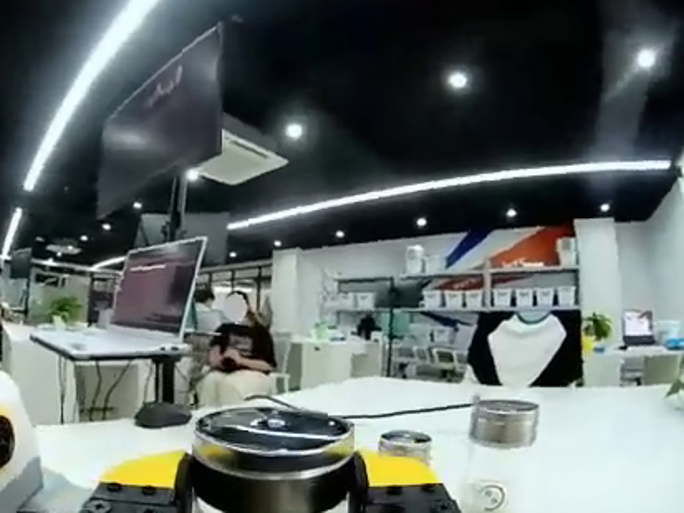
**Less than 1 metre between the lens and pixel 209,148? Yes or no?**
yes

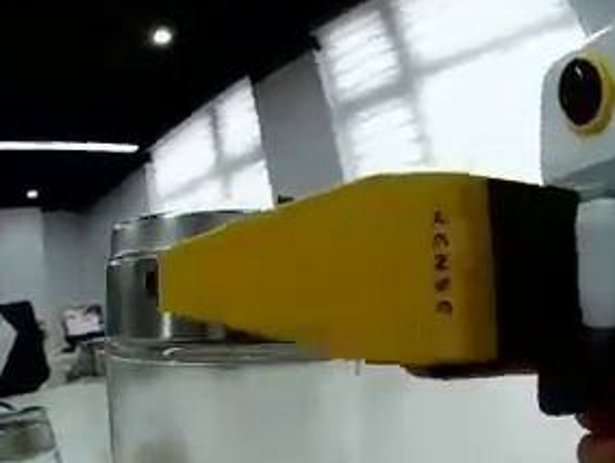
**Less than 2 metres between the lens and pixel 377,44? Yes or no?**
no

